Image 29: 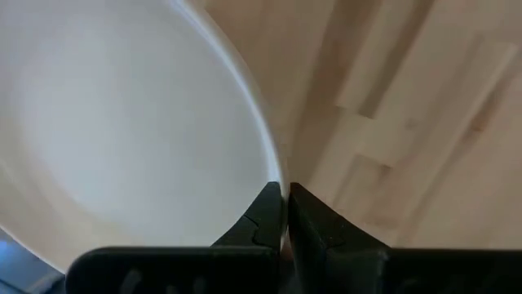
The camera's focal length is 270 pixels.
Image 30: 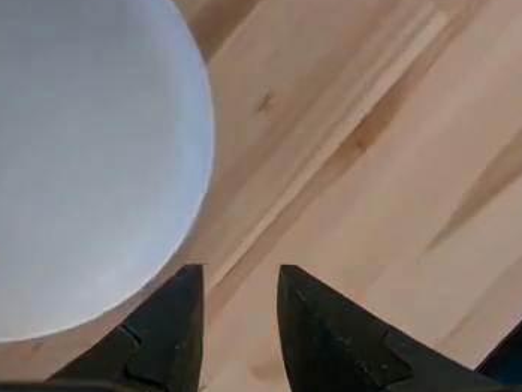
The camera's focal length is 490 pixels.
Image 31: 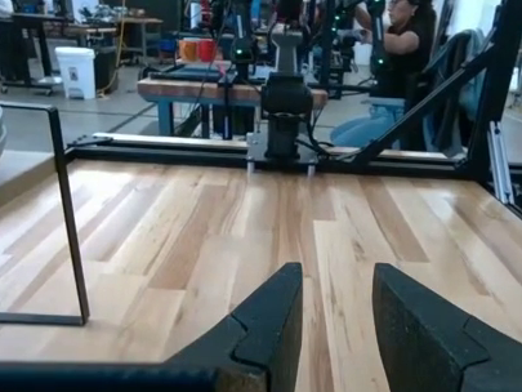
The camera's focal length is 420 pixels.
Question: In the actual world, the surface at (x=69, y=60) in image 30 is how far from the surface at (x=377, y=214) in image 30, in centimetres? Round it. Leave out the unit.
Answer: 20

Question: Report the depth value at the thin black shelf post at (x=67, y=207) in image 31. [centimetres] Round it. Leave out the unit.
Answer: 32

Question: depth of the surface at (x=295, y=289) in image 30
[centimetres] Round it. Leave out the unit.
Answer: 9

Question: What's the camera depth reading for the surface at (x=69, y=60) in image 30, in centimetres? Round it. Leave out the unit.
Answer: 21

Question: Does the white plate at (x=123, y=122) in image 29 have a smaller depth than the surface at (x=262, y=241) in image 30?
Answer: Yes

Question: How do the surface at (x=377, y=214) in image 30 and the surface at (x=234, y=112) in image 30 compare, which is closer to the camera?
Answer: surface at (x=234, y=112) in image 30

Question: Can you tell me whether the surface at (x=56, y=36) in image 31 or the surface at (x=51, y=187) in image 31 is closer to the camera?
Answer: surface at (x=51, y=187) in image 31

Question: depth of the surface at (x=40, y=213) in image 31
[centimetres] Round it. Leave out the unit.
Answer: 56

